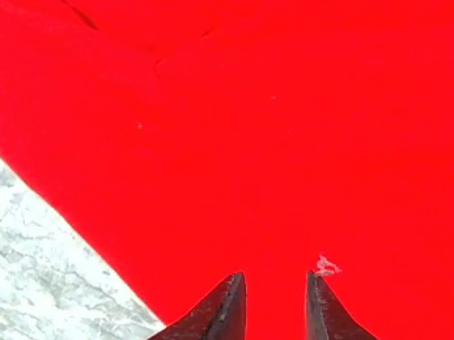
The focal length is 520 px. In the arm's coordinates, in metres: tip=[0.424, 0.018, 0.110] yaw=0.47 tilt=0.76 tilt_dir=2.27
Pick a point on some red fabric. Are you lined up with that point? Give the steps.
Red fabric: at (445, 102)
Spot straight below the gripper: (321, 238)
Error right in the picture ≈ 0.051 m
Error up in the picture ≈ 0.058 m
Picture right, in the arm's axes = (cos(yaw), sin(yaw)) = (cos(0.47), sin(0.47)) = (0.892, 0.453)
Picture up, in the arm's axes = (-sin(yaw), cos(yaw)) = (-0.453, 0.892)
Move = error right × picture right + error up × picture up = 0.051 × (0.892, 0.453) + 0.058 × (-0.453, 0.892) = (0.019, 0.075) m
Goal = tip + move = (0.424, 0.018) + (0.019, 0.075) = (0.443, 0.093) m
Distance to move = √(0.019² + 0.075²) = 0.077 m
Lined up (within 0.02 m)? 0.077 ≥ 0.02, so no
